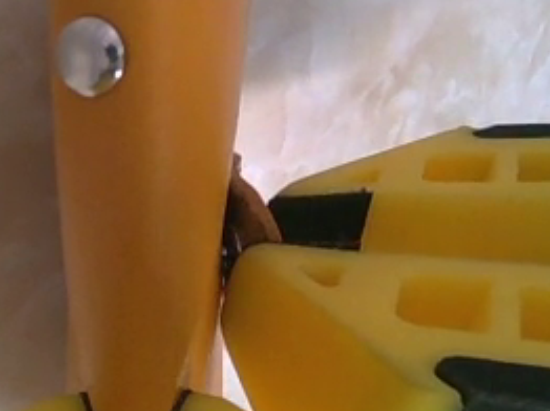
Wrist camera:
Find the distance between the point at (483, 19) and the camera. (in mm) Its depth is about 261mm.
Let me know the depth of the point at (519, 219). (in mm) 120mm.
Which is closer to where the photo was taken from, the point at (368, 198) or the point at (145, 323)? The point at (145, 323) is in front.
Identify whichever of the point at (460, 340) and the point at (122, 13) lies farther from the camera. The more distant is the point at (460, 340).
